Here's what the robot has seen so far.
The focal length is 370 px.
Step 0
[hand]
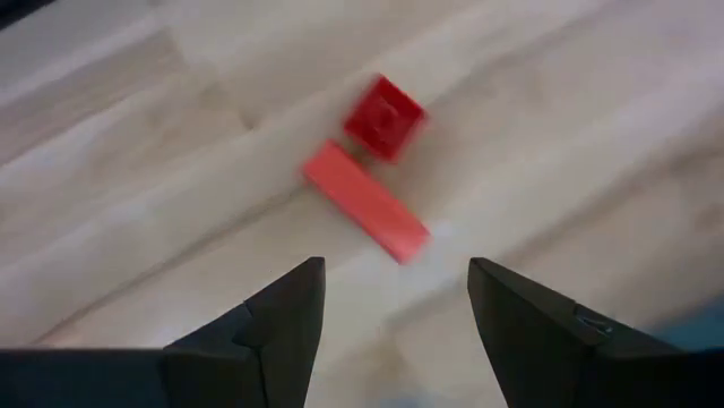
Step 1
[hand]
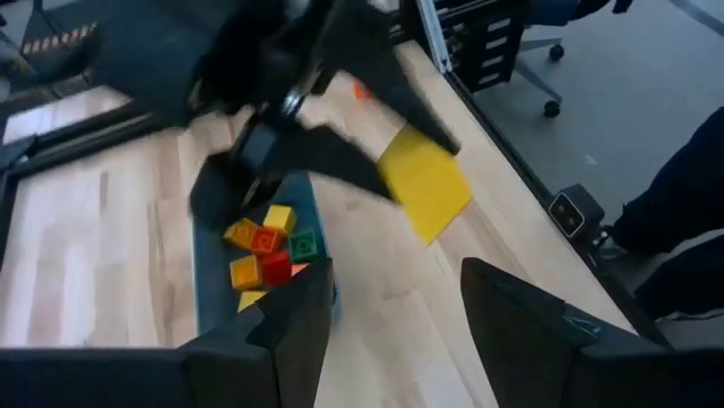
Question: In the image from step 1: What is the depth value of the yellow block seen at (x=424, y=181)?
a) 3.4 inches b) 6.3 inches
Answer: b) 6.3 inches

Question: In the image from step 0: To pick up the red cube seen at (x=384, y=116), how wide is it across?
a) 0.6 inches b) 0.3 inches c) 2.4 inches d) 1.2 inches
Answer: d) 1.2 inches

